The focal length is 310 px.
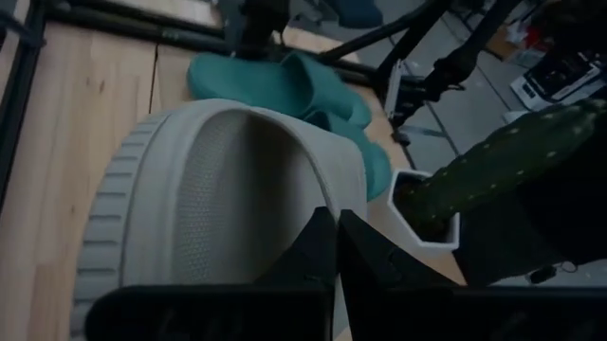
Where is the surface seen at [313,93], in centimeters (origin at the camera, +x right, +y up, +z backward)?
(0.9, 9.8, -37.8)

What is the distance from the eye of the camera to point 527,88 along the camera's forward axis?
156.02 inches

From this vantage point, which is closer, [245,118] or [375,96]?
[245,118]

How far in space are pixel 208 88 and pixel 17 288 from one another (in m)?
0.287

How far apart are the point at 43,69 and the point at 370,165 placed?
0.500 m

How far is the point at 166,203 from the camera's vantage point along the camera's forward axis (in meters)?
0.087

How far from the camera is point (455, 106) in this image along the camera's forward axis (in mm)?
3136

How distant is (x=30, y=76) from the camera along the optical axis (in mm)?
430

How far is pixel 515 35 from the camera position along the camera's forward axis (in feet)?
13.296

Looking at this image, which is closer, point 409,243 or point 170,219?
point 170,219

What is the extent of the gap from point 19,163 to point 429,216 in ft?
1.771

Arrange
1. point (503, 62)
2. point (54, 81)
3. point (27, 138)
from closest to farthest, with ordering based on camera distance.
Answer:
point (27, 138) < point (54, 81) < point (503, 62)

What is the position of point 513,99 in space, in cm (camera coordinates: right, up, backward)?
(277.6, 97.9, -406.4)

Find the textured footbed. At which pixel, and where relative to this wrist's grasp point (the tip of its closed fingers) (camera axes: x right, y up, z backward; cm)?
(218,189), offset (-4.6, 1.2, -1.9)

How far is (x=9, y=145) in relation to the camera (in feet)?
1.211

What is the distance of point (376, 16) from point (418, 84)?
5.094 feet

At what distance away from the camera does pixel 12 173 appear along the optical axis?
0.367 metres

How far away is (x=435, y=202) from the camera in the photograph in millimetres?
428
